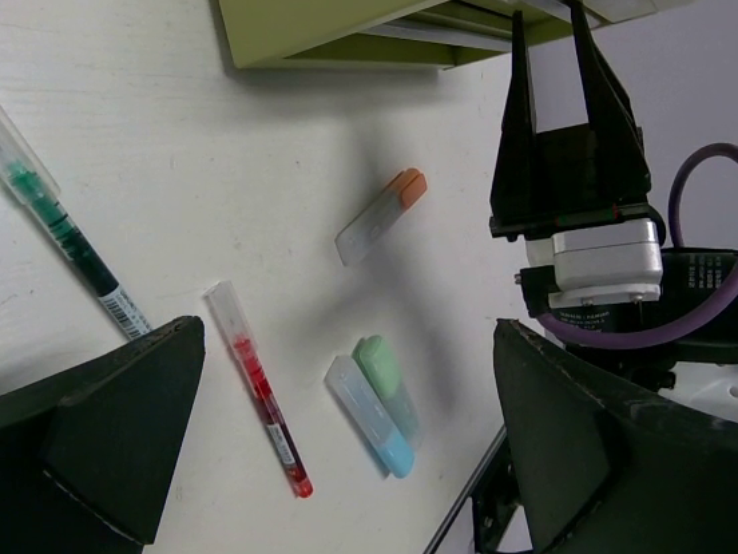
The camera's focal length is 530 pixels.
what is distance of the spot at (693, 222) to the camera
In centimeters, please. Format: JSON -> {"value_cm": 70.3}
Quick one: depth of the spot at (22, 436) in centimeters? Format: JSON -> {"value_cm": 7.2}
How far does the spot at (408, 422) sit from the spot at (43, 284) in centimeters? Format: JSON -> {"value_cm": 27.6}
